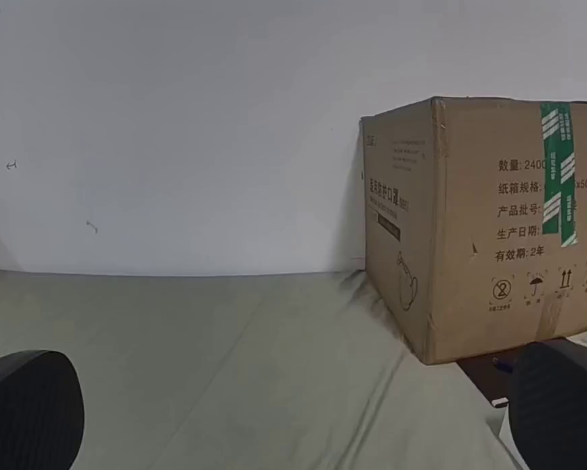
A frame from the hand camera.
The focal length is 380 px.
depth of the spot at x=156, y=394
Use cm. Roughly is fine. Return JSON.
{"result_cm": 62}

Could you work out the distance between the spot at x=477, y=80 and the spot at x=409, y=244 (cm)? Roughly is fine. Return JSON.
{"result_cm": 79}

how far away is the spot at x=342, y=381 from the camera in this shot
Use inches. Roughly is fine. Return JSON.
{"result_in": 26}

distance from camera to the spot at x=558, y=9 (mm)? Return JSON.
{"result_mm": 1120}

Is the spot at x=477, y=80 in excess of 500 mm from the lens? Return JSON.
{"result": true}

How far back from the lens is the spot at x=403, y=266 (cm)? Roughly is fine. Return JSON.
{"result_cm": 83}

